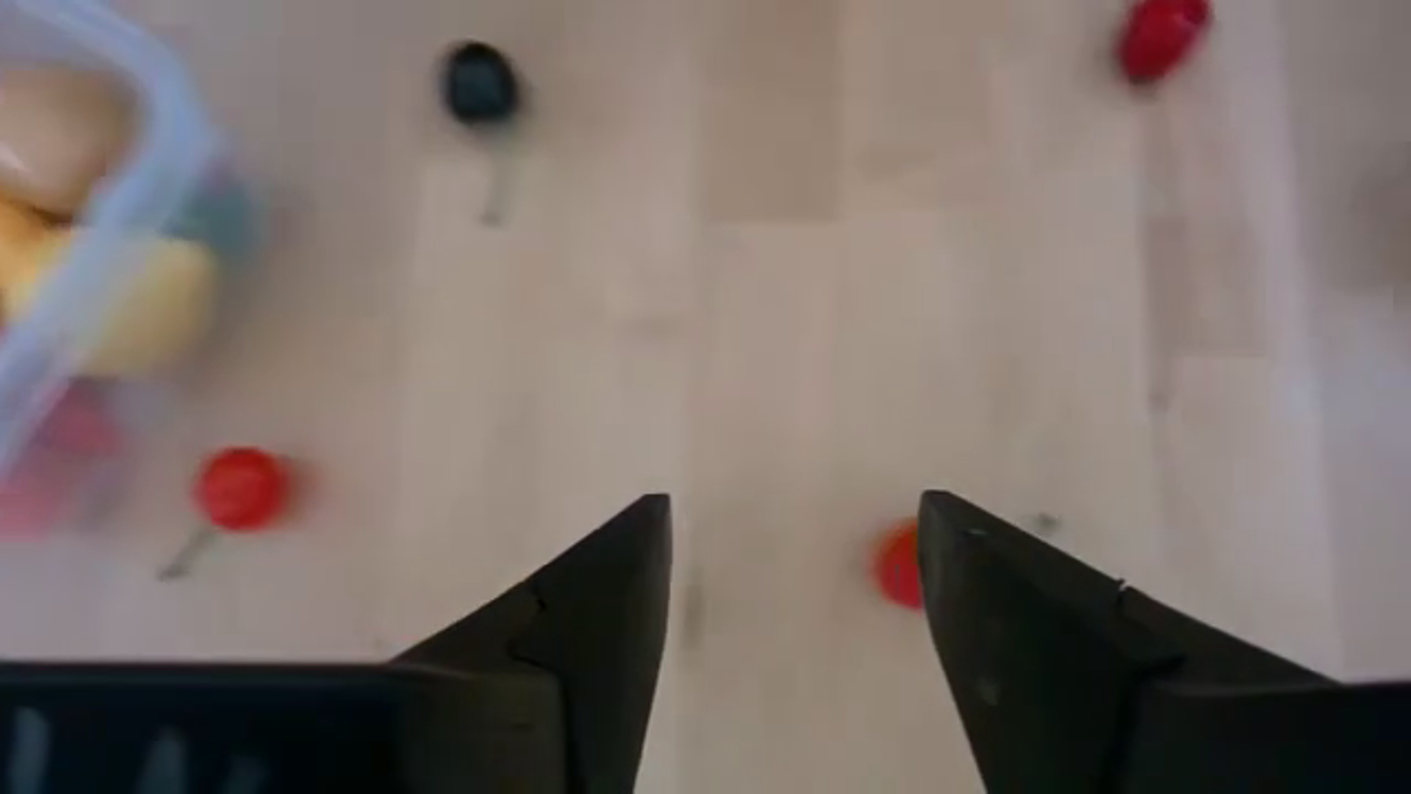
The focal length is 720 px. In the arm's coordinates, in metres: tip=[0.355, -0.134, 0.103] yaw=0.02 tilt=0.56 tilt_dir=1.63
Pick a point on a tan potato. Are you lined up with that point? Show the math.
Tan potato: at (67, 106)
Going straight down, the gripper lands at: (757, 544)
Gap right in the image ≈ -0.202 m
Gap up in the image ≈ 0.127 m
Image right, in the arm's axes = (cos(yaw), sin(yaw)) = (cos(0.02), sin(0.02)) = (1.000, 0.020)
Image up, in the arm's axes = (-sin(yaw), cos(yaw)) = (-0.020, 1.000)
Move = gap right · image right + gap up · image up = -0.202 · (1.000, 0.020) + 0.127 · (-0.020, 1.000) = (-0.205, 0.123) m
Target = tip + move = (0.355, -0.134) + (-0.205, 0.123) = (0.150, -0.011) m
Length of the move = √((-0.205)² + 0.123²) = 0.239 m
Lined up (within 0.02 m)? 0.239 ≥ 0.02, so no
